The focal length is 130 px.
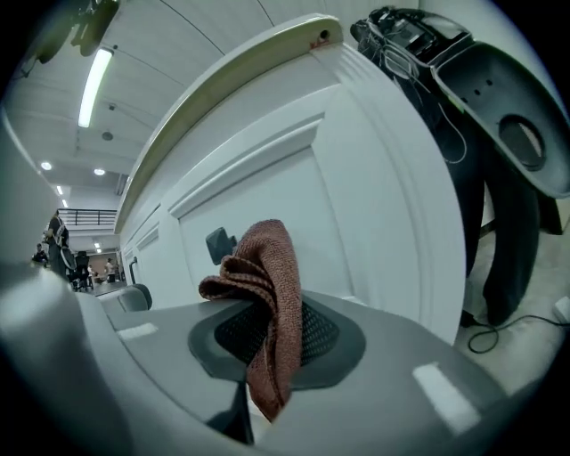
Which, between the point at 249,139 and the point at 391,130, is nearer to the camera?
the point at 391,130

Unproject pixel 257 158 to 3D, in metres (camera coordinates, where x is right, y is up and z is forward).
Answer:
(-0.024, 0.058, 0.112)

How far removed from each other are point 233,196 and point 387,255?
0.468 feet

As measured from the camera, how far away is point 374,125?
7.8 cm

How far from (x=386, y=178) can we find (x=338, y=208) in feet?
0.136

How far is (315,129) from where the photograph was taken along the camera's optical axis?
0.093 m

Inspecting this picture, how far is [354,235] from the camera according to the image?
8.9 centimetres

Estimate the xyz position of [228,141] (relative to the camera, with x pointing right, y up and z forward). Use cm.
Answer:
(-5.9, 8.7, 12.2)

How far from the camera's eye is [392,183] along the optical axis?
0.078m

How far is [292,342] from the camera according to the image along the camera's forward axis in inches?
2.71

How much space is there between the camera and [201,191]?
0.453 feet

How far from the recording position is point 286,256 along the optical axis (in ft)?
0.264

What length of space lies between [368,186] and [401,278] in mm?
72

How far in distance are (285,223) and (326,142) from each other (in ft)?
0.236

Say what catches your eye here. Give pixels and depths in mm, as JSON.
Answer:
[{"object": "knob", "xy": [220, 243], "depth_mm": 113}, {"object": "cloth", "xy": [284, 308], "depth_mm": 74}]

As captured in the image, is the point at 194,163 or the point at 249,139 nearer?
the point at 249,139

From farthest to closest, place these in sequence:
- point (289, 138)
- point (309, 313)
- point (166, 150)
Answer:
1. point (166, 150)
2. point (289, 138)
3. point (309, 313)

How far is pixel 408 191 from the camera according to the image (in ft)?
0.241
